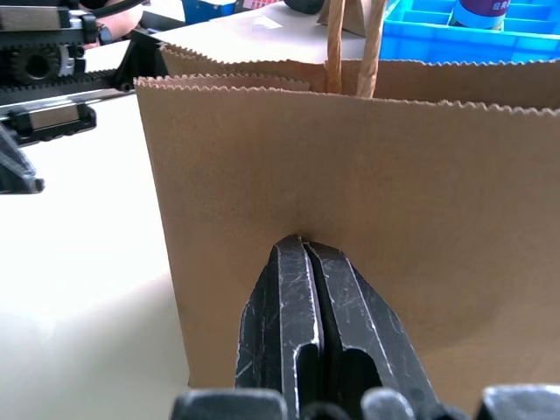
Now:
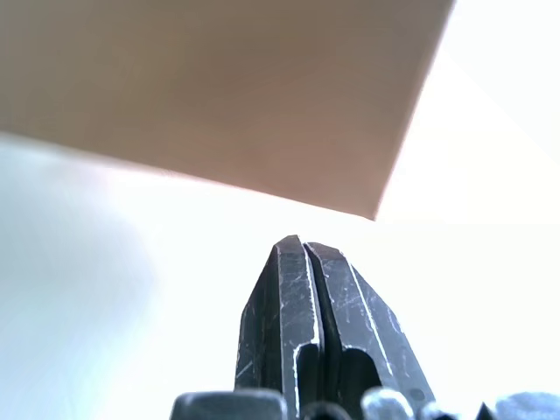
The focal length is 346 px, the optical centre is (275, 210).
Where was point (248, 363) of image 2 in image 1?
on the gripper
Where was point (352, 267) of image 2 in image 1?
on the gripper
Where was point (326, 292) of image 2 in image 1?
on the gripper
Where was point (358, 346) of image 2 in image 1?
on the gripper
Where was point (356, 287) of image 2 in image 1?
on the gripper
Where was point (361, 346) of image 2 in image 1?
on the gripper
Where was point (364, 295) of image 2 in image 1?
on the gripper
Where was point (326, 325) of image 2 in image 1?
on the gripper
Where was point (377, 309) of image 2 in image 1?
on the gripper
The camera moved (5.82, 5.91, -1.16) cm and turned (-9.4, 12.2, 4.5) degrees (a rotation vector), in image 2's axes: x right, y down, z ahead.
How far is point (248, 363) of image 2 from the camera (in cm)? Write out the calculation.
Match in image 1: it moves with the camera, so can't triangulate
Depth ≈ 5.7 cm
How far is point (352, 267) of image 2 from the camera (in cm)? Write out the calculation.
Match in image 1: it moves with the camera, so can't triangulate
Depth ≈ 7.3 cm
